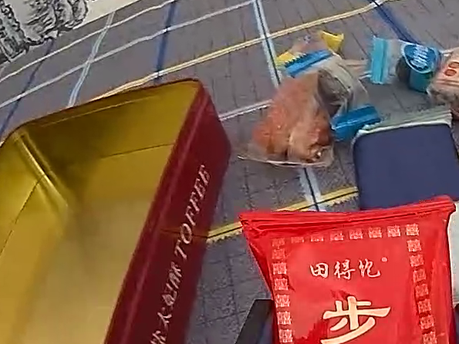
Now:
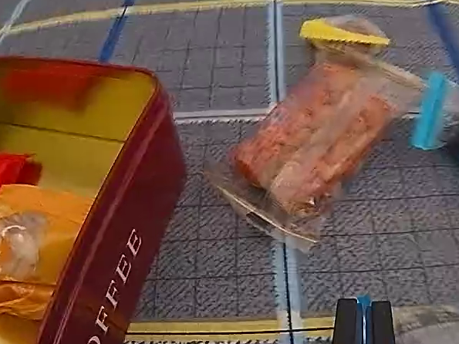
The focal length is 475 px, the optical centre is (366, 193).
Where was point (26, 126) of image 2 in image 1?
[103, 155]
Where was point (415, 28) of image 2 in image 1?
[368, 24]
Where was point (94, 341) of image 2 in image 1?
[187, 228]
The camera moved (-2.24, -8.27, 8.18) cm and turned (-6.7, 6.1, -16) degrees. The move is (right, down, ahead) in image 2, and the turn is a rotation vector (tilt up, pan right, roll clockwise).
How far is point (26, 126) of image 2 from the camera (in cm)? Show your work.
In image 1: (103, 155)
Lens distortion: too large to triangulate
Depth by eye ~ 20.1 cm
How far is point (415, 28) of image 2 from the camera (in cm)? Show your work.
In image 1: (368, 24)
Lens distortion: too large to triangulate
Depth by eye ~ 28.3 cm
